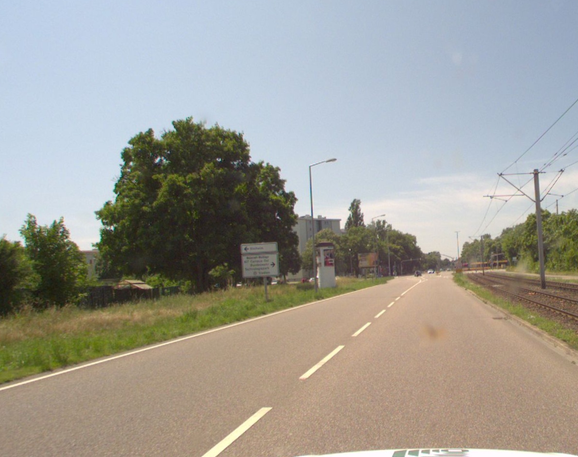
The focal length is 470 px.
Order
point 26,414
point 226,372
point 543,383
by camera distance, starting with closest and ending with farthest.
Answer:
point 543,383 → point 26,414 → point 226,372

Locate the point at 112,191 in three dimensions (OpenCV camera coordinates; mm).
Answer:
(-12404, -2564, 41184)

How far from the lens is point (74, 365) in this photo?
9.66 meters

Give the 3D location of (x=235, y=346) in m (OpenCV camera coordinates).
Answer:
(-1.03, 2.49, 10.60)

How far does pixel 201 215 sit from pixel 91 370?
1462 inches

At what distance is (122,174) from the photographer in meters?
43.4

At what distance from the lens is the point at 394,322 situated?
44.1 ft

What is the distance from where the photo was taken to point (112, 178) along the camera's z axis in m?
41.1

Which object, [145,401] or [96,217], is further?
[96,217]

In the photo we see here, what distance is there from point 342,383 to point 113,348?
21.3 ft

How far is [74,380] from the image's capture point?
8.25 m

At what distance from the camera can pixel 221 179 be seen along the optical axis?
144 feet

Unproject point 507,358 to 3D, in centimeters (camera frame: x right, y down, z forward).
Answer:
(367, 216, 724)

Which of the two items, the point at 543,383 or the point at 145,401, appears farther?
the point at 145,401

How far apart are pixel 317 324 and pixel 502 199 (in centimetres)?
1825

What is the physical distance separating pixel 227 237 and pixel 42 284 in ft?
50.9

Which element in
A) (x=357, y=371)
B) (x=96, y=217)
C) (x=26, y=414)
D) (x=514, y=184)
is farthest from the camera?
(x=96, y=217)

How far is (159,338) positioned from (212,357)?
3673 millimetres

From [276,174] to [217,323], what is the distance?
34.4m

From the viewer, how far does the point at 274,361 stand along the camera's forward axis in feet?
27.8

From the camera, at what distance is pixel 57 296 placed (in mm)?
28353

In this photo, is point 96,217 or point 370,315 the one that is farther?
point 96,217

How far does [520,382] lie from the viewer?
217 inches
